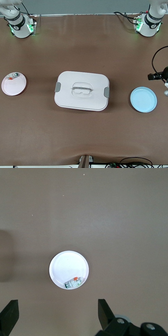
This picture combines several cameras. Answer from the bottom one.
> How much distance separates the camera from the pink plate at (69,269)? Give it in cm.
64.5cm
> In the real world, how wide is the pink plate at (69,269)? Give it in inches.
7.3in
